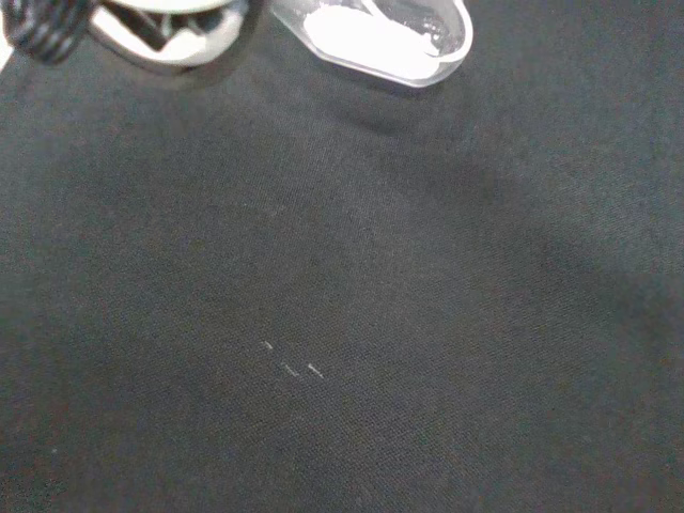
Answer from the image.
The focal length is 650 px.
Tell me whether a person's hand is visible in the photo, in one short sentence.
No, there is no hand in view.
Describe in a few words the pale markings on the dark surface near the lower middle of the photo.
A few short, thin slanted streaks
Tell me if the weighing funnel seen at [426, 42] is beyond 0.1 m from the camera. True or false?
True
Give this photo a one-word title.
Workspace
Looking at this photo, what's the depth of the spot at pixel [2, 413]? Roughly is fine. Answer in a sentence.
The scene depth at the spot at pixel [2, 413] is 0.16 m.
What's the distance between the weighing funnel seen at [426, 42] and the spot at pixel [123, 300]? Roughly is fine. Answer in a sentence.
A string stretched from the weighing funnel seen at [426, 42] to the spot at pixel [123, 300] would measure 0.13 m.
